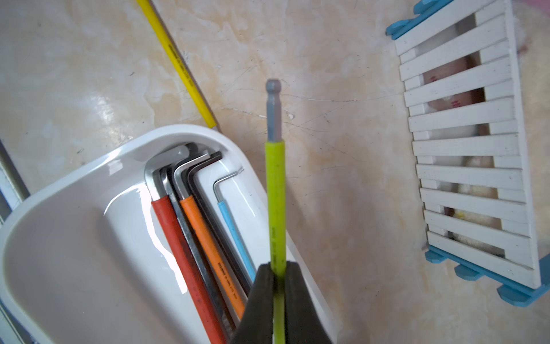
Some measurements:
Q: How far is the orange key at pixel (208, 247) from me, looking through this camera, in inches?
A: 7.6
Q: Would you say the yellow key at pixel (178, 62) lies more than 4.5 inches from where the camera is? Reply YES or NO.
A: YES
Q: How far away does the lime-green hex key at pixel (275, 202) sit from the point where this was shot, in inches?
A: 3.0
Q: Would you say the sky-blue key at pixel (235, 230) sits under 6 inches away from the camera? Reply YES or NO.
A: NO
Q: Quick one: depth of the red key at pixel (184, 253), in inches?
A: 7.2
